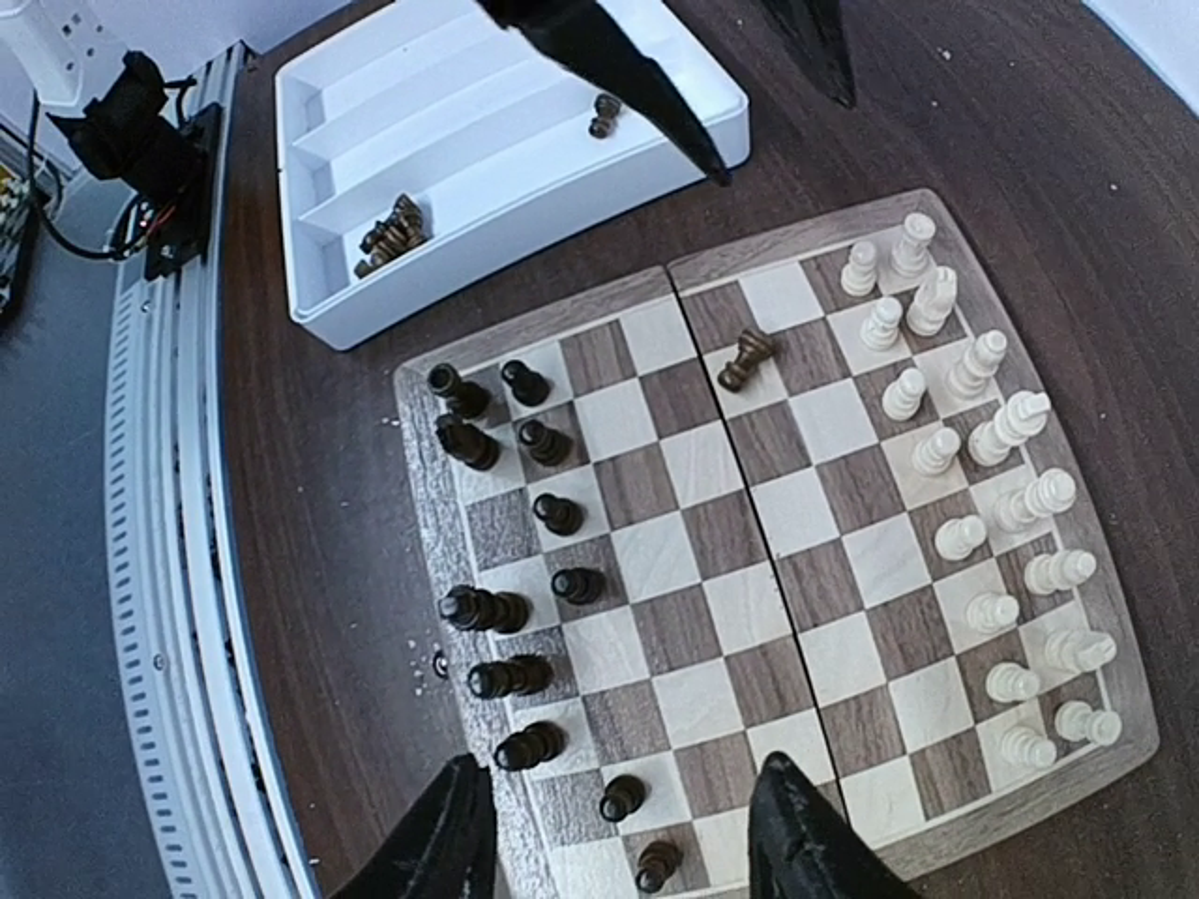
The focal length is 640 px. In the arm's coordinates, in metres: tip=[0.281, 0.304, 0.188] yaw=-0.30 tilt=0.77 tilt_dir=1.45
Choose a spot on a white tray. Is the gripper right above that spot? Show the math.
White tray: pixel (431, 103)
Going straight down, the gripper lands at: (687, 711)
Error right in the picture ≈ -0.152 m
Error up in the picture ≈ 0.378 m
Picture right, in the arm's axes = (cos(yaw), sin(yaw)) = (cos(-0.30), sin(-0.30)) = (0.955, -0.296)
Picture up, in the arm's axes = (-sin(yaw), cos(yaw)) = (0.296, 0.955)
Move = error right × picture right + error up × picture up = -0.152 × (0.955, -0.296) + 0.378 × (0.296, 0.955) = (-0.033, 0.406) m
Target = tip + move = (0.281, 0.304) + (-0.033, 0.406) = (0.248, 0.710) m
Distance to move = √((-0.033)² + 0.406²) = 0.407 m
Lined up (within 0.02 m)? 0.407 ≥ 0.02, so no
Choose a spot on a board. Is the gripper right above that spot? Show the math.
Board: pixel (780, 609)
Going straight down, the gripper lands at: (687, 711)
Error right in the picture ≈ 0.038 m
Error up in the picture ≈ 0.038 m
Picture right, in the arm's axes = (cos(yaw), sin(yaw)) = (cos(-0.30), sin(-0.30)) = (0.955, -0.296)
Picture up, in the arm's axes = (-sin(yaw), cos(yaw)) = (0.296, 0.955)
Move = error right × picture right + error up × picture up = 0.038 × (0.955, -0.296) + 0.038 × (0.296, 0.955) = (0.048, 0.025) m
Target = tip + move = (0.281, 0.304) + (0.048, 0.025) = (0.329, 0.329) m
Distance to move = √(0.048² + 0.025²) = 0.054 m
Lined up (within 0.02 m)? 0.054 ≥ 0.02, so no
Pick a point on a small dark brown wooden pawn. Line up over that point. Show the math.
Small dark brown wooden pawn: pixel (559, 514)
Going straight down, the gripper lands at: (687, 711)
Error right in the picture ≈ -0.045 m
Error up in the picture ≈ 0.078 m
Picture right, in the arm's axes = (cos(yaw), sin(yaw)) = (cos(-0.30), sin(-0.30)) = (0.955, -0.296)
Picture up, in the arm's axes = (-sin(yaw), cos(yaw)) = (0.296, 0.955)
Move = error right × picture right + error up × picture up = -0.045 × (0.955, -0.296) + 0.078 × (0.296, 0.955) = (-0.020, 0.088) m
Target = tip + move = (0.281, 0.304) + (-0.020, 0.088) = (0.261, 0.392) m
Distance to move = √((-0.020)² + 0.088²) = 0.090 m
Lined up already (within 0.02 m)? 0.090 ≥ 0.02, so no
